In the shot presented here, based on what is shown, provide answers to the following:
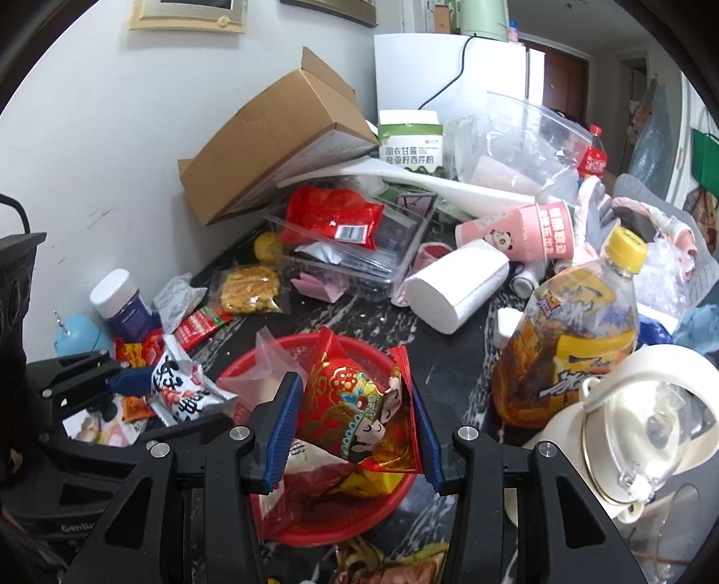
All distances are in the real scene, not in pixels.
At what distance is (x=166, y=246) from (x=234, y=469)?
0.445m

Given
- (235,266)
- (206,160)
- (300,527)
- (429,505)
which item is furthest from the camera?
(235,266)

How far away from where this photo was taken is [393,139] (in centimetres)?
47.2

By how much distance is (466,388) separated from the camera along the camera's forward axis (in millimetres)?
260

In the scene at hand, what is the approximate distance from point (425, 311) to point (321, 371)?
229 millimetres

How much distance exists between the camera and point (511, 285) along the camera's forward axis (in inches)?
14.02

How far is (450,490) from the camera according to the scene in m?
0.060

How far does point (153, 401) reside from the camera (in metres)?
0.124

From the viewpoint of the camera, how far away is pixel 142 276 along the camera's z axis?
34.4cm

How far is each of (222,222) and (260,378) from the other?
1.283 feet

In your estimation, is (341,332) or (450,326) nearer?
(450,326)

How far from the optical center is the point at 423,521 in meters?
0.165

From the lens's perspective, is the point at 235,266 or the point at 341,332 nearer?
the point at 341,332

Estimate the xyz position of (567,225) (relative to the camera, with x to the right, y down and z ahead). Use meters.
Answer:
(0.272, -0.092, 0.282)

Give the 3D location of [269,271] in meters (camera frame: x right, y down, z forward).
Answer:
(-0.130, -0.031, 0.388)

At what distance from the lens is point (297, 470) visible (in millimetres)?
146

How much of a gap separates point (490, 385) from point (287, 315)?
25.8 cm

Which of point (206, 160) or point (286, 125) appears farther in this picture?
point (206, 160)

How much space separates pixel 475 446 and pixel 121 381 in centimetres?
18.2

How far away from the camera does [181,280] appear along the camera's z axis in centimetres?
36.3

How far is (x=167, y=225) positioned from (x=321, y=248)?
0.873 ft

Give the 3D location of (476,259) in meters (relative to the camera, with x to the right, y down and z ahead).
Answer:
(0.145, -0.041, 0.322)

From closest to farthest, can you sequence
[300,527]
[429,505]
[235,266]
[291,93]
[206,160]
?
[300,527] < [429,505] < [291,93] < [206,160] < [235,266]
